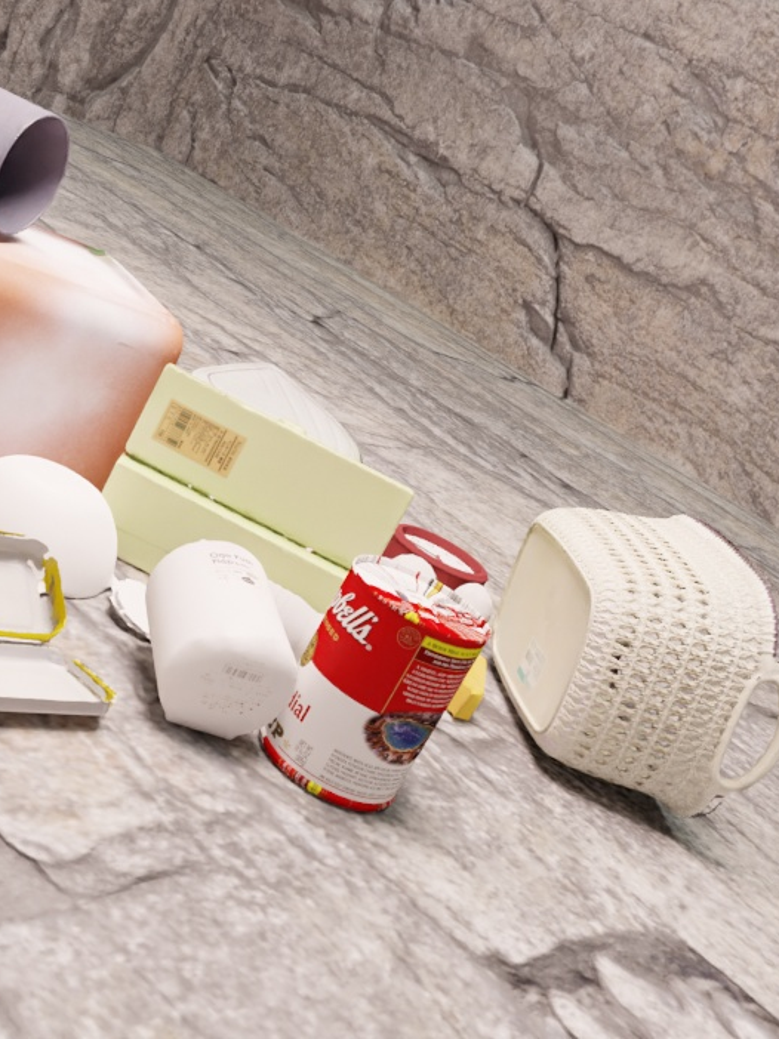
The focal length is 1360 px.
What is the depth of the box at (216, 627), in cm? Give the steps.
Edge pixels: (172, 551), (256, 733)
Actual size ≈ 11.7 cm
Apparent size = √((256 - 172)² + (733 - 551)²) = 200 px
Depth = focal length × actual size / apparent size = 1360 × 11.7 / 200 = 79.6 cm
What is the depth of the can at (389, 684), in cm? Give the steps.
Edge pixels: (427, 564), (300, 788)
Actual size ≈ 14.4 cm
Apparent size = √((427 - 300)² + (788 - 564)²) = 257 px
Depth = focal length × actual size / apparent size = 1360 × 14.4 / 257 = 76.2 cm
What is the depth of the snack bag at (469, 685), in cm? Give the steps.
Edge pixels: (486, 658), (451, 717)
Actual size ≈ 4.9 cm
Apparent size = √((486 - 451)² + (717 - 658)²) = 69 px
Depth = focal length × actual size / apparent size = 1360 × 4.9 / 69 = 96.6 cm
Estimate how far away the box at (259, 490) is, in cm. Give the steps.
Edge pixels: (135, 425), (379, 552)
Actual size ≈ 18.3 cm
Apparent size = √((379 - 135)² + (552 - 425)²) = 275 px
Depth = focal length × actual size / apparent size = 1360 × 18.3 / 275 = 90.5 cm
